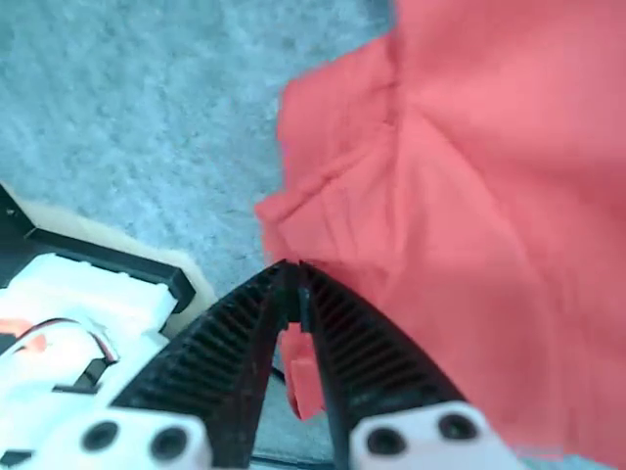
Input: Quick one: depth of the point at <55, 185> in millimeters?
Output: around 151 mm
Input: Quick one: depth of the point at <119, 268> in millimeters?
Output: around 165 mm
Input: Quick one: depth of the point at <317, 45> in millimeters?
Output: around 105 mm
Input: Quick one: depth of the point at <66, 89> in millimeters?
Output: around 128 mm
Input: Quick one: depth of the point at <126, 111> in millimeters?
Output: around 127 mm
